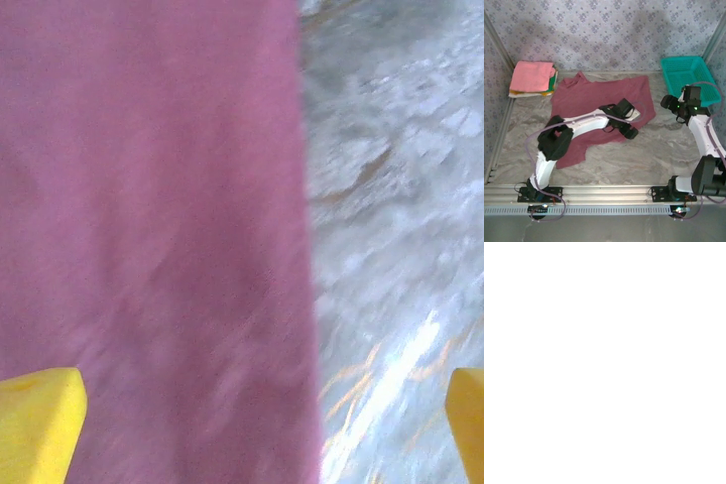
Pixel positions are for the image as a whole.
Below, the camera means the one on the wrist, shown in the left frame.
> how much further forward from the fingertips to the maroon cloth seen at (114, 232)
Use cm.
It's 6 cm.
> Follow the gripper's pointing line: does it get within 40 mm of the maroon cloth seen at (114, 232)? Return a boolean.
false
